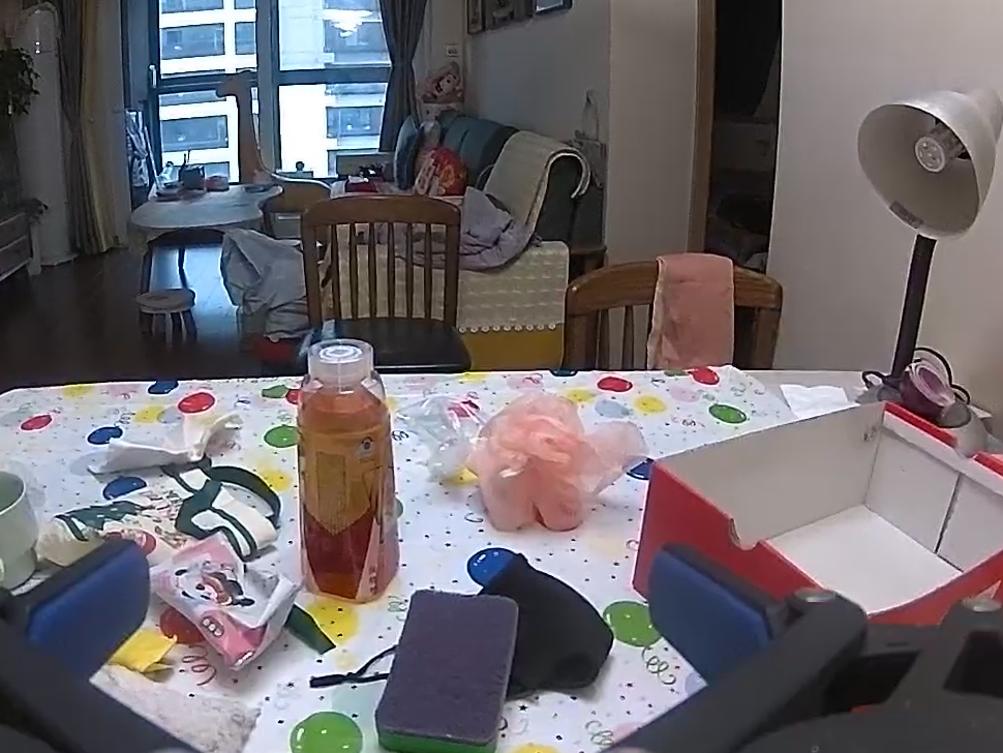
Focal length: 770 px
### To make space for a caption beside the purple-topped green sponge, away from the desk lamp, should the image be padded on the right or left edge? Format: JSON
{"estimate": "left"}

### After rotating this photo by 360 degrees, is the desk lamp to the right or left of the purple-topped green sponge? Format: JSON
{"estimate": "right"}

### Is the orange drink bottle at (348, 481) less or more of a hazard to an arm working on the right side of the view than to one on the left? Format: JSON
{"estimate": "less"}

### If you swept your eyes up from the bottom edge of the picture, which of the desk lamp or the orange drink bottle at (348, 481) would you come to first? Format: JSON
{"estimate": "the orange drink bottle"}

